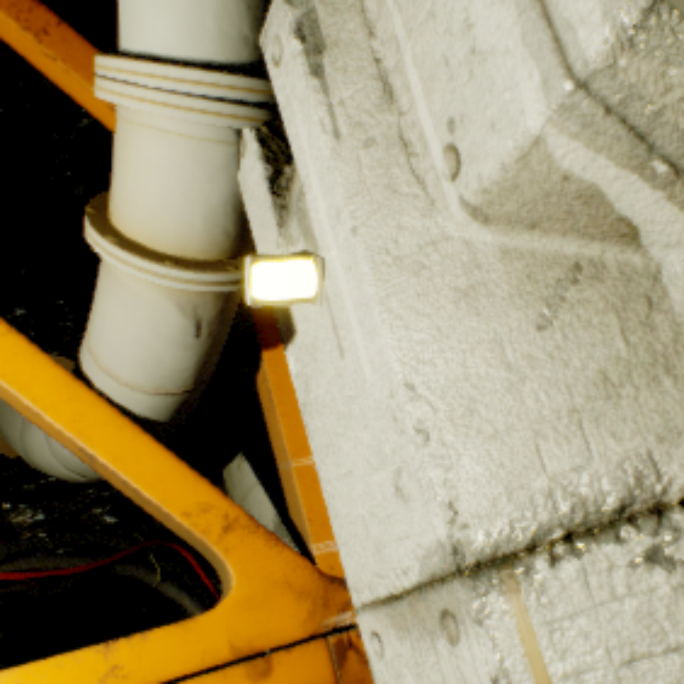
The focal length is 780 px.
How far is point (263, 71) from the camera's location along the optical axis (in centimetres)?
252

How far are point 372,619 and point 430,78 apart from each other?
4.43 feet

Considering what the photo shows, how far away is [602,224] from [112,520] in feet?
12.1

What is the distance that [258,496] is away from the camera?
4193mm

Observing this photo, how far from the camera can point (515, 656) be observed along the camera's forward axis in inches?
59.3

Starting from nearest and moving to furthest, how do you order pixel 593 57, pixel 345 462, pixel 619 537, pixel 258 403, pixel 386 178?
pixel 593 57, pixel 619 537, pixel 386 178, pixel 345 462, pixel 258 403

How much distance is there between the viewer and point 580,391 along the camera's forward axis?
1.54 m

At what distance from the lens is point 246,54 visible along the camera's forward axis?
2458 millimetres

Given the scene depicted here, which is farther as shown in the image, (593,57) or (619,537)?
(619,537)

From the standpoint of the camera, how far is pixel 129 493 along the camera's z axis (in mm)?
3016

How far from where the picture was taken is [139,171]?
255cm

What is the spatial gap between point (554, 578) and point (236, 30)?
182 centimetres

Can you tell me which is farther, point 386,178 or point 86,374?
point 86,374

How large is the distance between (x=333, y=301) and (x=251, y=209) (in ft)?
2.08

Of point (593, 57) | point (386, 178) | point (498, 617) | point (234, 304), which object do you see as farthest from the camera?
point (234, 304)

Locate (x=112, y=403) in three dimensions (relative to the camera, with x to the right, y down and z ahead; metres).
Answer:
(-0.86, 0.25, 3.07)

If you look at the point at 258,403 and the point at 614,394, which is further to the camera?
the point at 258,403

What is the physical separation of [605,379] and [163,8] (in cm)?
170

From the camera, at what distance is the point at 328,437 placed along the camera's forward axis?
7.06 ft

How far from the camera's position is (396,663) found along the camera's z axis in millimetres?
1911

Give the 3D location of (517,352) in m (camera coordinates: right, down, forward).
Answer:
(0.38, 0.03, 1.62)

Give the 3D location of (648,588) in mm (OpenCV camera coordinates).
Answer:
(589, 472, 1401)

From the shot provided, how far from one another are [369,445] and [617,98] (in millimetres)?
986
